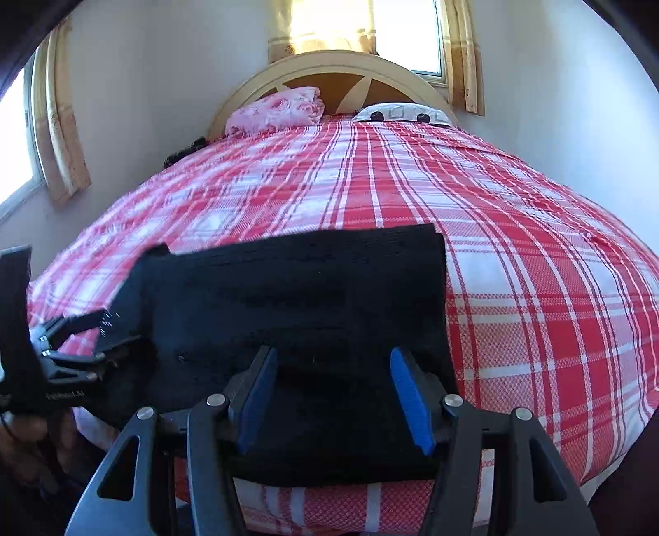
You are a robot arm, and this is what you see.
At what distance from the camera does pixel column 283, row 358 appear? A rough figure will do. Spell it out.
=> one hundred twenty-four millimetres
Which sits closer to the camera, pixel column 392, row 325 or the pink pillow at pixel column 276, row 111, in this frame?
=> pixel column 392, row 325
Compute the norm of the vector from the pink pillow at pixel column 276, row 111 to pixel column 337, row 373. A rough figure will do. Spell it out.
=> one thousand four hundred nineteen millimetres
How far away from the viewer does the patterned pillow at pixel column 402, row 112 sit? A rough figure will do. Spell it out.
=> one thousand one hundred seventy-six millimetres
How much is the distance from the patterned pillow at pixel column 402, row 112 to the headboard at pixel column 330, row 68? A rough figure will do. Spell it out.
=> six hundred forty-nine millimetres
